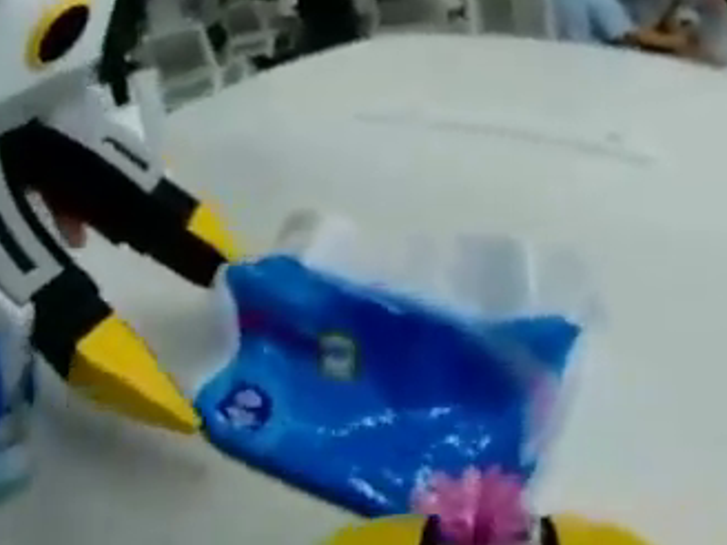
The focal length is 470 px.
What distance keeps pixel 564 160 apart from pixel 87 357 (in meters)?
0.319

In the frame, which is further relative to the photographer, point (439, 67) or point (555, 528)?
point (439, 67)

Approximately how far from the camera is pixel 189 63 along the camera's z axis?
2546 millimetres

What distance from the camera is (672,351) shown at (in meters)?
0.158

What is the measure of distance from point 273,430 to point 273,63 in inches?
158.02

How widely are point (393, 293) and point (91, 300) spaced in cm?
10.5

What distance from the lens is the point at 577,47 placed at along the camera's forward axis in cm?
74.6

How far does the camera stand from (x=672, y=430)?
130mm

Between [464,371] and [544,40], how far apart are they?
2.933 ft

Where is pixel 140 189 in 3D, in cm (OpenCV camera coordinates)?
(-9.5, -3.5, 17.9)

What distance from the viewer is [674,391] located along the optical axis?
143 mm

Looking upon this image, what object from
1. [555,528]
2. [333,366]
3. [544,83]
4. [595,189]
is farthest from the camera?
[544,83]

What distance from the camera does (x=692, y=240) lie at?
8.47 inches

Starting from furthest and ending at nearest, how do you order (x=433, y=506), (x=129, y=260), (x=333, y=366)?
(x=129, y=260) → (x=333, y=366) → (x=433, y=506)

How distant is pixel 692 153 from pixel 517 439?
1.055 feet

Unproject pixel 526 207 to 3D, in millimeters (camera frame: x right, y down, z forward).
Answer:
(96, -40, 268)

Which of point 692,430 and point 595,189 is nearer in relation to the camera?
point 692,430

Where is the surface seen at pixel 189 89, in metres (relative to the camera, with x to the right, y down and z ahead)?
(-1.119, -1.107, 2.606)

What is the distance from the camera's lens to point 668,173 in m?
0.282

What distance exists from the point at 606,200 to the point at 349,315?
19.5 cm

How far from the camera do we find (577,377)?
160 mm

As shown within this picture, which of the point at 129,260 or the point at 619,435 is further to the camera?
the point at 129,260

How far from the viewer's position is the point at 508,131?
1.247 feet
